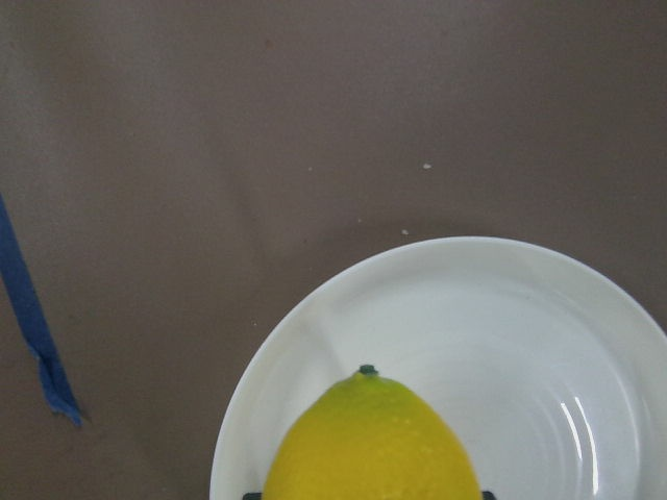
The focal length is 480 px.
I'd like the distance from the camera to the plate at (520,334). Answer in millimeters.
191 mm.
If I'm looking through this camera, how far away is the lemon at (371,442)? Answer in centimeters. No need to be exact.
16 cm.
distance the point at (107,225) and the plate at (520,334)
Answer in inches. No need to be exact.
7 in.
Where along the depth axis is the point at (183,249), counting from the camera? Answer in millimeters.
187 mm.
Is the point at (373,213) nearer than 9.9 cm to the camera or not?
No.
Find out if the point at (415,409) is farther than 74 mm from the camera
Yes.
